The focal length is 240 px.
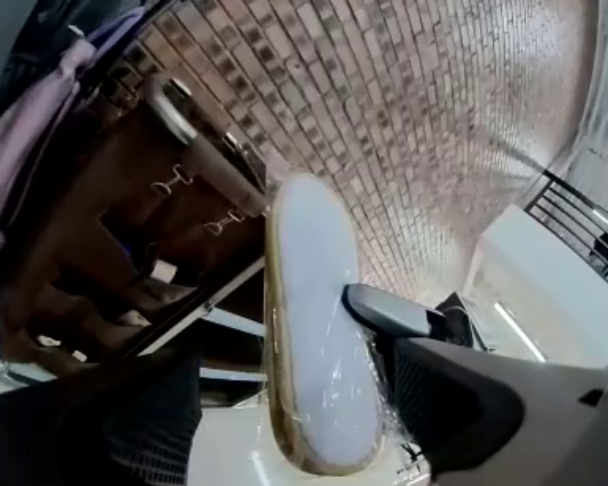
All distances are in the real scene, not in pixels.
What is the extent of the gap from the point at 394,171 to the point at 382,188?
0.113 m

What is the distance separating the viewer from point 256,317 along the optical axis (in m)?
0.687

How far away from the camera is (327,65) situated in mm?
706

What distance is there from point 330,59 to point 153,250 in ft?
2.680

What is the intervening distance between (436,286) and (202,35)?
3571mm

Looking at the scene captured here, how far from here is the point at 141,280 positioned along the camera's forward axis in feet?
1.081

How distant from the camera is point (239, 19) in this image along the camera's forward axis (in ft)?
1.681

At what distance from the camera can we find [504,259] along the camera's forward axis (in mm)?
2503

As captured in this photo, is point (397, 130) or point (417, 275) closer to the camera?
point (397, 130)

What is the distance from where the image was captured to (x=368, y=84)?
80.9cm

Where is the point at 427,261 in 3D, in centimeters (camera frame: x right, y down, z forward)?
(126.0, 19.9, 228.4)

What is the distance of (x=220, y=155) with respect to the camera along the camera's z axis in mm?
296

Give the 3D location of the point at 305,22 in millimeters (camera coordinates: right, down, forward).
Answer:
(6, -702, 580)

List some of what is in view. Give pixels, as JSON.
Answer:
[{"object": "pale sole", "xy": [318, 332]}]

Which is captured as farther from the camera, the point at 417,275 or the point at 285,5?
the point at 417,275

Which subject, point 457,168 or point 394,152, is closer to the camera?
point 394,152

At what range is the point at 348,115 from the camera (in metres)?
0.875

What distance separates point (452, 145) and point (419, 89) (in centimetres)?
54.3
